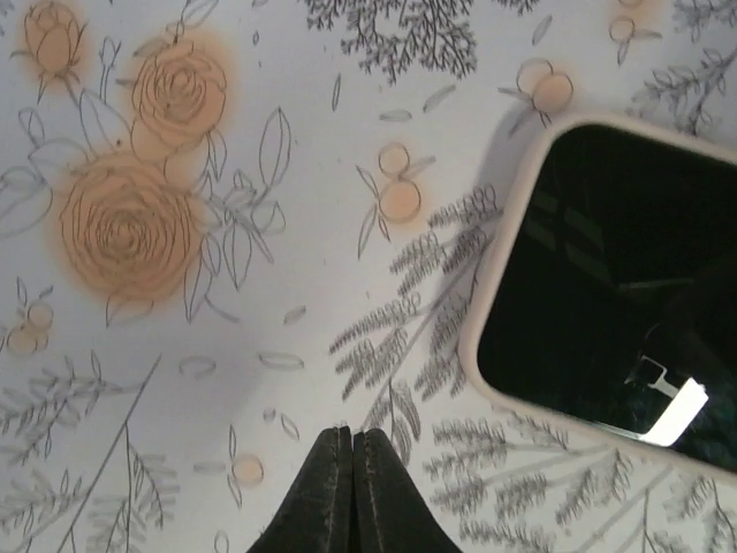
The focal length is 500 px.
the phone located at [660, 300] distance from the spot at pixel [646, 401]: 25 mm
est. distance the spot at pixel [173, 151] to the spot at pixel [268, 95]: 31 mm
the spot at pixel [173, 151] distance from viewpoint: 135 mm
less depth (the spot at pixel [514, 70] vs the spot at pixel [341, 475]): The spot at pixel [341, 475]
